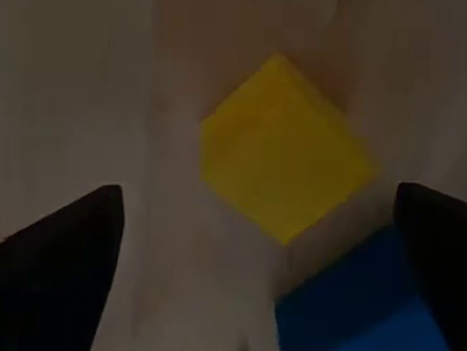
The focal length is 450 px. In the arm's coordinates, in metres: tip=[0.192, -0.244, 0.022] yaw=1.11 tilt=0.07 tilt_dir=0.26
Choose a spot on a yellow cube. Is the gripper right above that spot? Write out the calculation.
Yellow cube: pixel (285, 148)
Spot straight below the gripper: (260, 202)
Offset right in the image ≈ 0.005 m
Offset up in the image ≈ 0.015 m
Image right, in the arm's axes = (cos(yaw), sin(yaw)) = (cos(1.11), sin(1.11)) = (0.445, 0.896)
Image up, in the arm's axes = (-sin(yaw), cos(yaw)) = (-0.896, 0.445)
Move = offset right × image right + offset up × image up = 0.005 × (0.445, 0.896) + 0.015 × (-0.896, 0.445) = (-0.011, 0.011) m
Goal = tip + move = (0.192, -0.244) + (-0.011, 0.011) = (0.181, -0.233) m
Distance to move = √((-0.011)² + 0.011²) = 0.016 m
Lined up (within 0.02 m)? 0.016 < 0.02, so yes
